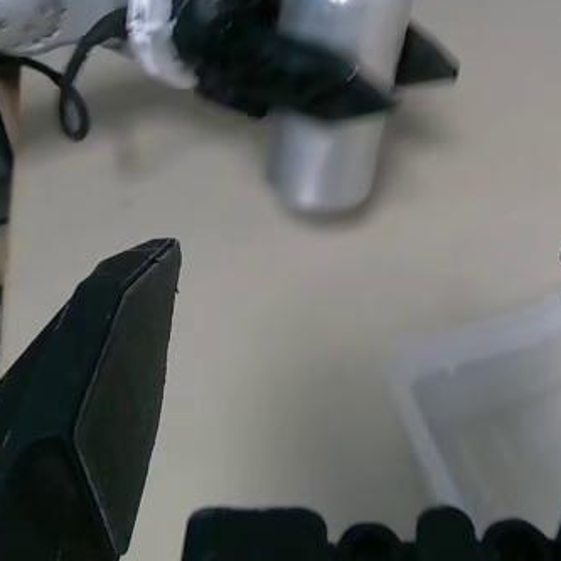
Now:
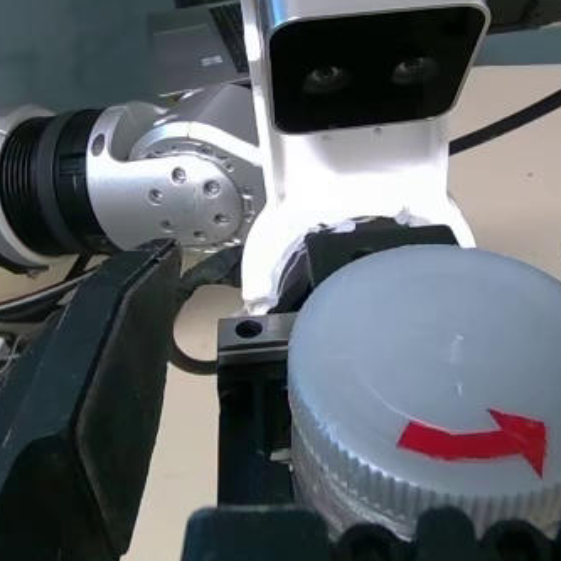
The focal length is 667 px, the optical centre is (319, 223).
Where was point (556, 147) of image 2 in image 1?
out of view
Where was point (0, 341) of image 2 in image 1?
out of view
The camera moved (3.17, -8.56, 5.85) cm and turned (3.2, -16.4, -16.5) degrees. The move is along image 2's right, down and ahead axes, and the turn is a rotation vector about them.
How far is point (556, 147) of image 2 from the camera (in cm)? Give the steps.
Same point in image 1: out of view, so can't triangulate
Depth by eye: about 54.5 cm
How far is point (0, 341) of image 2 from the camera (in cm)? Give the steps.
Same point in image 1: out of view, so can't triangulate
Depth by eye: about 129.3 cm
